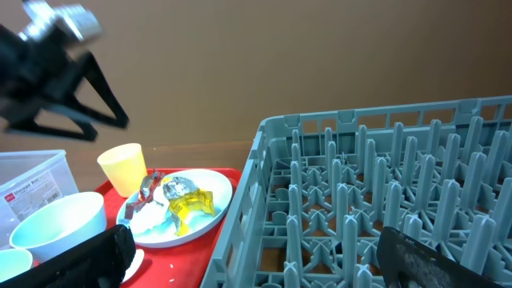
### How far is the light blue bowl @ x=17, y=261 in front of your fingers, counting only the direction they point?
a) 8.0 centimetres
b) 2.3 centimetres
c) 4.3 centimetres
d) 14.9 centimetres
d

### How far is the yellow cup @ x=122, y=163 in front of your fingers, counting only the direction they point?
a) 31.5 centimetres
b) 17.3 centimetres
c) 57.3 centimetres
a

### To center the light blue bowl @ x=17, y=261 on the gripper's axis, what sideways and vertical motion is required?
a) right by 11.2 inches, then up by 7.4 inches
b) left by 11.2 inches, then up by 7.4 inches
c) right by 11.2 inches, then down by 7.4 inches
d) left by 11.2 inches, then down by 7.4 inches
d

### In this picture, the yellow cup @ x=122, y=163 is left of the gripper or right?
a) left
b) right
a

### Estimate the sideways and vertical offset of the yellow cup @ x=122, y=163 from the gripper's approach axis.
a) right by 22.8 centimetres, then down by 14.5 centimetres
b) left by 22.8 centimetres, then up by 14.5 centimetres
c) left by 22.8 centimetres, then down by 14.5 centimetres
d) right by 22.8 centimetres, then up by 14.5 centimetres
c

